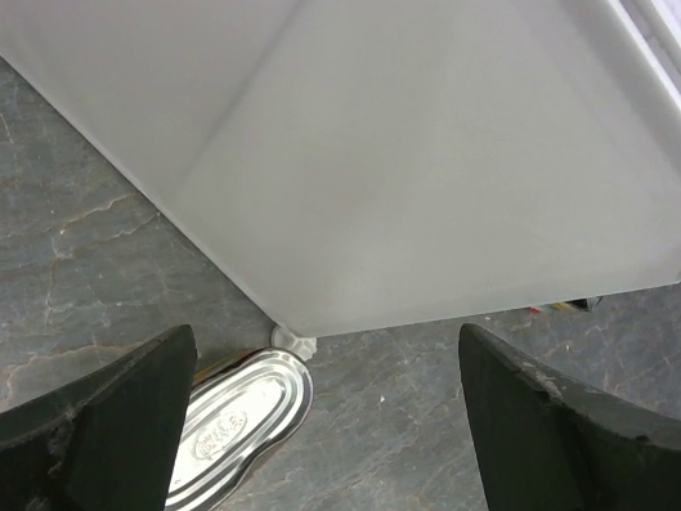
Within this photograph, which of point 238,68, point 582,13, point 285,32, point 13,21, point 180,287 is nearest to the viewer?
point 582,13

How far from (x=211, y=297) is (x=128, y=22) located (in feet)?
0.647

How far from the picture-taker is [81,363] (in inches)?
12.30

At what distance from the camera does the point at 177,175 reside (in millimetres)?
296

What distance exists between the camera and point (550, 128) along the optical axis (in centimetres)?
14.0

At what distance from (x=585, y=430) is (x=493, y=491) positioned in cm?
5.0

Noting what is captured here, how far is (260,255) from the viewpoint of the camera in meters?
0.308

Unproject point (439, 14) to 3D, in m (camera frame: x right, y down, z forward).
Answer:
(0.026, -0.064, 0.136)

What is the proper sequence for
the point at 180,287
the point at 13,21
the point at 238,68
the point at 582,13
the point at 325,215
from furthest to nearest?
the point at 180,287
the point at 13,21
the point at 325,215
the point at 238,68
the point at 582,13

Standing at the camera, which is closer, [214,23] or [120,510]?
[120,510]

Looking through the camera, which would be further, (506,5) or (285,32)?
(285,32)

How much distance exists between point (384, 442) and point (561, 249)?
294 millimetres

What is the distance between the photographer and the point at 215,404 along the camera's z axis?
306 mm

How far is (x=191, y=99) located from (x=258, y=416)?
19.9 cm

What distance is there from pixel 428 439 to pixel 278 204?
28.2 cm

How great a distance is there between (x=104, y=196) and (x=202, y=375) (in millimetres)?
139

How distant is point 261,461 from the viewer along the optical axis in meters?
0.318

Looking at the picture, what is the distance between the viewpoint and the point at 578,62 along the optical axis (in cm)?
12.4

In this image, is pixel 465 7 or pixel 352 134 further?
pixel 352 134

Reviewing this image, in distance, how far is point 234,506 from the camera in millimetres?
342

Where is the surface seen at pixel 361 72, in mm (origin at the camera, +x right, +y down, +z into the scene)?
(7, -59, 164)

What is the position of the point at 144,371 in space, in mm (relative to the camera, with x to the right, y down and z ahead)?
(-43, 25, 108)

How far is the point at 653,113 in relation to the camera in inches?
4.78
